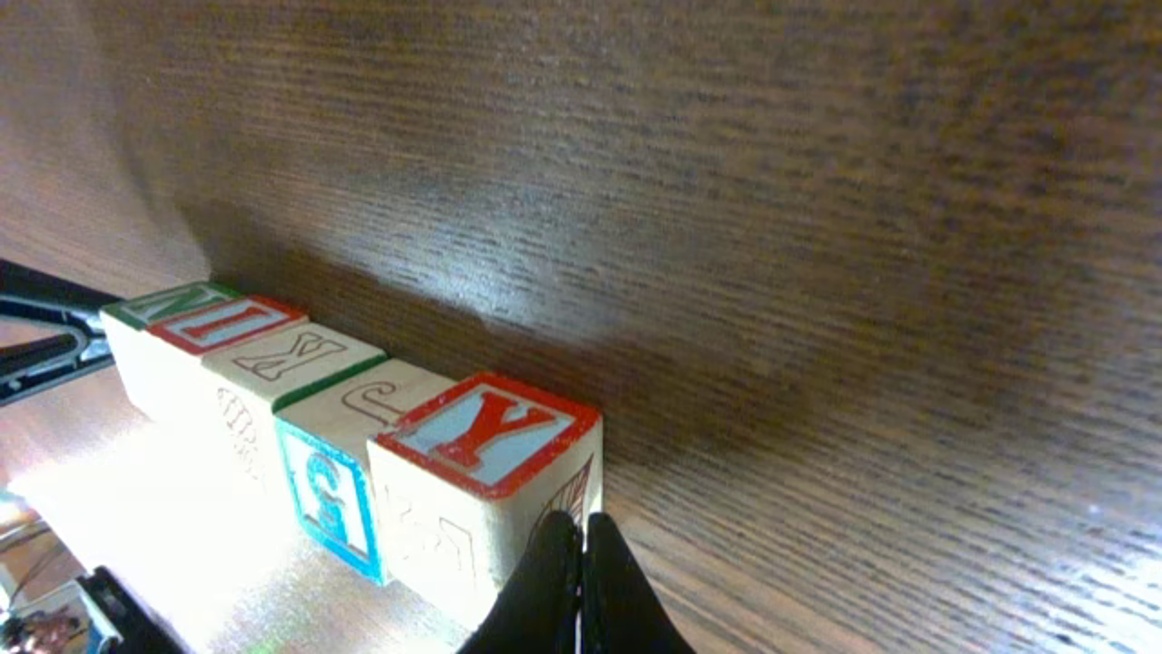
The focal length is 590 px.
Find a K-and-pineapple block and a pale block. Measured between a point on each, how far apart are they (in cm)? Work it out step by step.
K-and-pineapple block: pixel (329, 426), depth ≈ 11.4 cm
Pale block: pixel (273, 371), depth ≈ 12.9 cm
Gap across the image ≈ 2.1 cm
Depth gap = 12.9 - 11.4 = 1.5 cm
Distance = √(gap across the image² + depth gap²) = √(2.1² + 1.5²) = 2.6 cm
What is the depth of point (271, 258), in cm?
15.8
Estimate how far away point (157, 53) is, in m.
0.157
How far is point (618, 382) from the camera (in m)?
0.101
